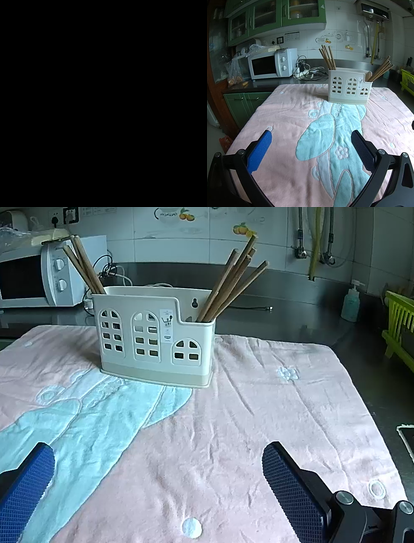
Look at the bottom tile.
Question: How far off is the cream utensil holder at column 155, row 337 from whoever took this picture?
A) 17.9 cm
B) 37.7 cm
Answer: B)

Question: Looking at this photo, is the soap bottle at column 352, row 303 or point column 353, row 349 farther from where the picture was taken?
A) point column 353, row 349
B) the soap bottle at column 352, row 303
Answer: B)

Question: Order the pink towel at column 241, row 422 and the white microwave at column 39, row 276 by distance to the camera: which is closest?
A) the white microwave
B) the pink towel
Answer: B)

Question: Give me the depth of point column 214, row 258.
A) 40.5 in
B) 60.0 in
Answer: A)

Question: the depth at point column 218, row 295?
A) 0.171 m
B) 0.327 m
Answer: B)

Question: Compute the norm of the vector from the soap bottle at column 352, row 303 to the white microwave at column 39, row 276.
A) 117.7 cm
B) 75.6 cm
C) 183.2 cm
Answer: A)

